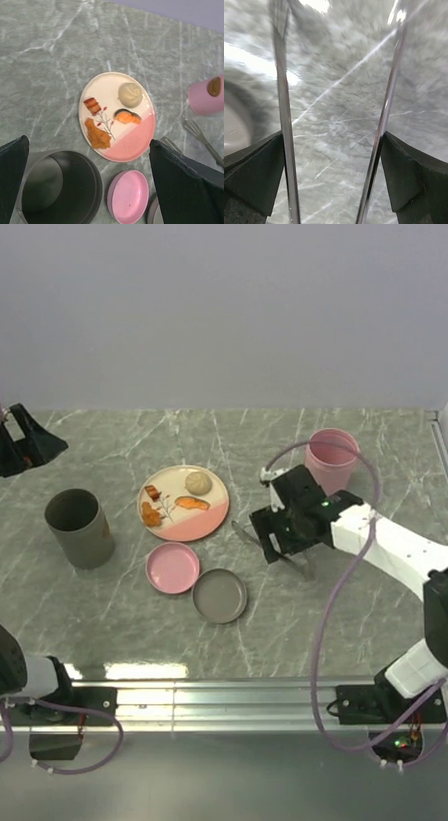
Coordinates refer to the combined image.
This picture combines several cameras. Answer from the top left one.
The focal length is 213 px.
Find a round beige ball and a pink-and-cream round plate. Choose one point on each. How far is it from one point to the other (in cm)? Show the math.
Round beige ball: pixel (130, 93), depth: about 48.3 cm
Pink-and-cream round plate: pixel (140, 141), depth: about 51.0 cm
Gap across the image: about 11.7 cm
Depth gap = 51.0 - 48.3 = 2.7 cm
Straight-line distance = sqrt(gap across the image^2 + depth gap^2) = sqrt(11.7^2 + 2.7^2) = 12.0 cm
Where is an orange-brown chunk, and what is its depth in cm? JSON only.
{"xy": [98, 136], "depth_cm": 41.8}
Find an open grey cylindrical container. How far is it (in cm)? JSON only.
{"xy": [60, 201], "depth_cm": 37.7}
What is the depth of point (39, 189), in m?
0.382
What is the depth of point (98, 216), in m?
0.433
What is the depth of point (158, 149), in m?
0.129
